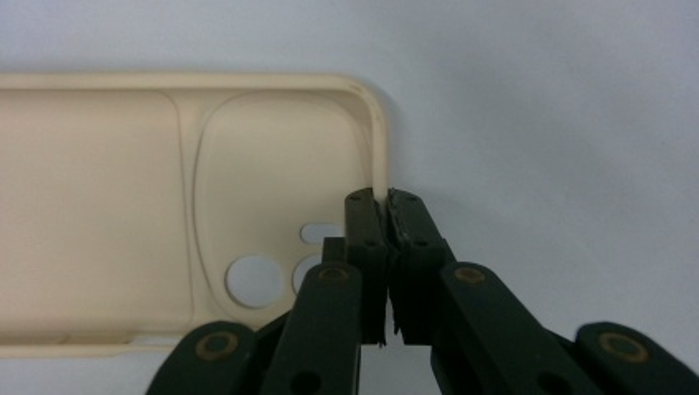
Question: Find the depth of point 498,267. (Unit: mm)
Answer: 116 millimeters

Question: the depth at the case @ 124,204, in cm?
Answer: 9.1 centimeters

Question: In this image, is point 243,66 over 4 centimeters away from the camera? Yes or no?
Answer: yes

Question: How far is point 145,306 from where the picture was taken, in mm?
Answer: 96 millimeters

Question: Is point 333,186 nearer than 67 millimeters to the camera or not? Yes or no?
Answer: no

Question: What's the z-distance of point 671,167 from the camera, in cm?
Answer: 11.2 centimeters

